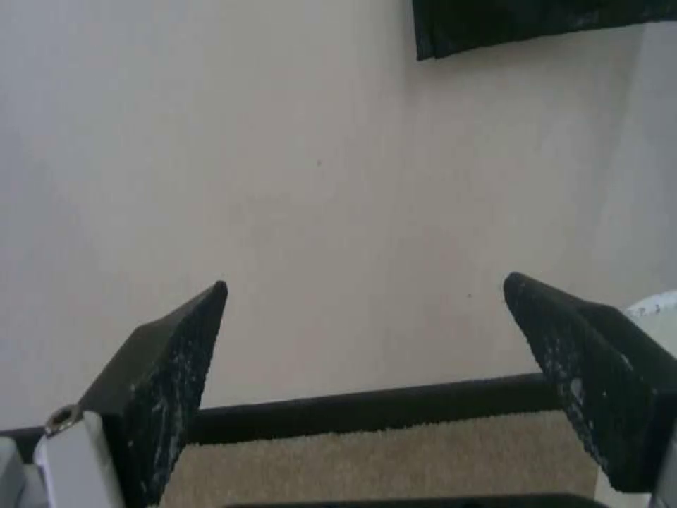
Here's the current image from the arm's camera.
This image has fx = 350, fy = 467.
Straight-line distance, the surface at (x=143, y=164) to the surface at (x=21, y=276) (centimeters)?
21.9
Say whether the surface at (x=604, y=27) sits closer to the lens than the surface at (x=219, y=434) does.
yes
From this vantage point, how far off is the surface at (x=635, y=131) (centimeters)?
39.9
Estimate depth: the surface at (x=143, y=164). Give it in centimeters.
39.0
Length of the straight line joining the surface at (x=219, y=434) and the surface at (x=604, y=27) (centimeters)?
64.3
